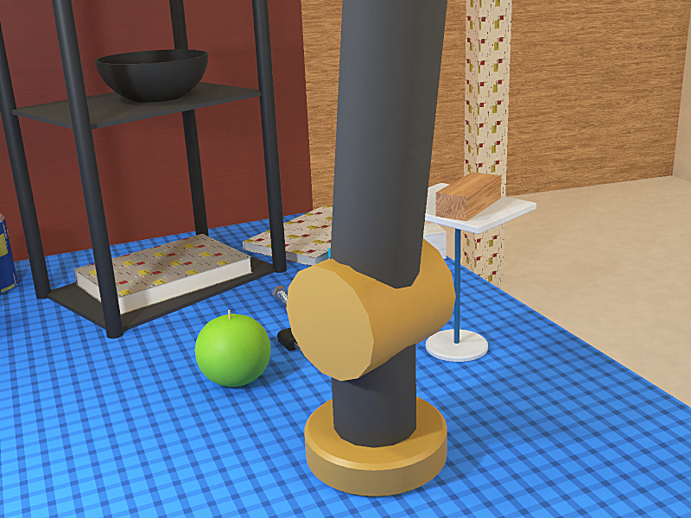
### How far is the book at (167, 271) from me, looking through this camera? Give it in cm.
about 115 cm

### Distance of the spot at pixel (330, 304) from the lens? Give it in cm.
about 67 cm

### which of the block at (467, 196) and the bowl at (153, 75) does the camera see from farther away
the bowl

